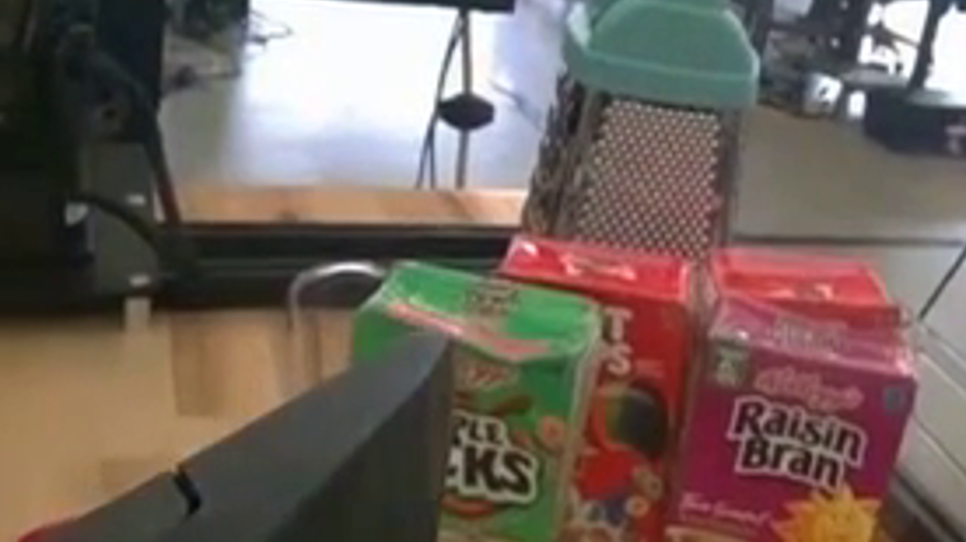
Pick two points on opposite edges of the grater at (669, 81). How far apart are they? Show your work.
Physical size ≈ 8.0 cm
Edge pixels: (566, 60), (755, 99)
Apparent size = √((755 − 566)² + (99 − 60)²) = 193 px
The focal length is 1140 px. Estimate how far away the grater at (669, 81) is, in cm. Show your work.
Distance = focal length × physical size ÷ apparent size = 1140 × 8.0 ÷ 193 = 47.3 cm
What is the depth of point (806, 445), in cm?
39.2
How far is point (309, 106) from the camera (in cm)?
341.3
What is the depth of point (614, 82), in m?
0.465
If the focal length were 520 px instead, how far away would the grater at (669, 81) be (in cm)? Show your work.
Distance = focal length × physical size ÷ apparent size = 520 × 8.0 ÷ 193 = 21.6 cm
